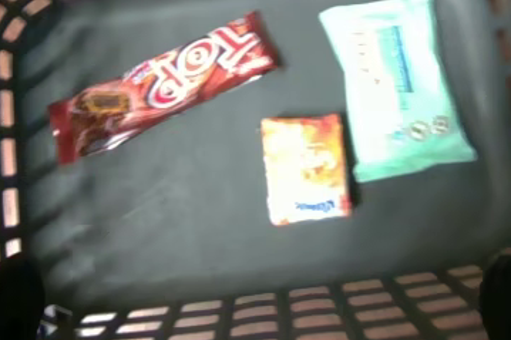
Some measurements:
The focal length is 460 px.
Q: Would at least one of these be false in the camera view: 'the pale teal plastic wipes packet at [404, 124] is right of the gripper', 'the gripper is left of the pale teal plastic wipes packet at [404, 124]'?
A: no
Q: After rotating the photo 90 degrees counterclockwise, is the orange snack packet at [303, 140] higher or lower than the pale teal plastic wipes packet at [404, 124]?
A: lower
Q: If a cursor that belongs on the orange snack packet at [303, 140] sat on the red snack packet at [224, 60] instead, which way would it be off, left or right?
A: left
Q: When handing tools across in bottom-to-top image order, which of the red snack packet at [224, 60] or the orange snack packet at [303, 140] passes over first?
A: the orange snack packet
